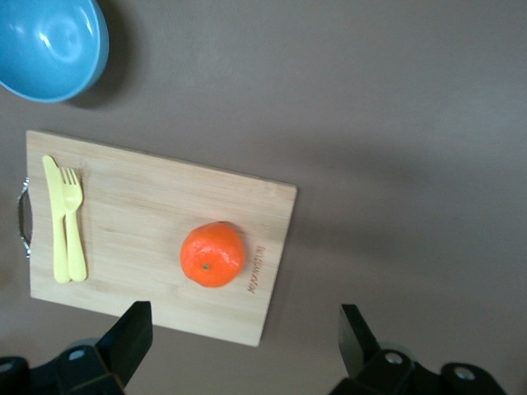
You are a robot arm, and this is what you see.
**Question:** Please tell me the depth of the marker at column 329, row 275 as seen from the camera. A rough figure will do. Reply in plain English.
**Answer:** I don't see a marker.

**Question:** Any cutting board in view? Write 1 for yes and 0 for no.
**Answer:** 1

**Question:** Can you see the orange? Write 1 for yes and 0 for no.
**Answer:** 1

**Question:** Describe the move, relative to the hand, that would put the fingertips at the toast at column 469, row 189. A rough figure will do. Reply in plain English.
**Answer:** No toast in view, so I can't say.

